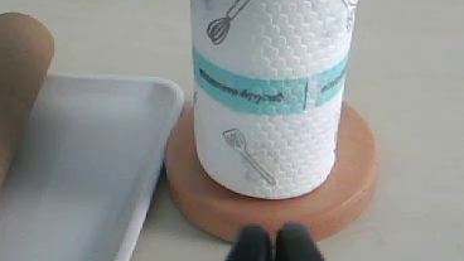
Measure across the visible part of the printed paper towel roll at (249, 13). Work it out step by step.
True size: about 7.2 cm
Opposite edges: (192, 13), (354, 13)
Size in the image = 354 - 192 = 162 px
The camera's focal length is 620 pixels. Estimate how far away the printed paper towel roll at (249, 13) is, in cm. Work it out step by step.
Depth = focal length * true size / size in the image = 620 * 7.2 / 162 = 27.6 cm
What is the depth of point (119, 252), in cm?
32.7
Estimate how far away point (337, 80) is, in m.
0.297
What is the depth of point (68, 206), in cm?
36.1
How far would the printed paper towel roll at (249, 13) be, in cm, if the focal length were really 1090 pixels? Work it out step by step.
Depth = focal length * true size / size in the image = 1090 * 7.2 / 162 = 48.4 cm
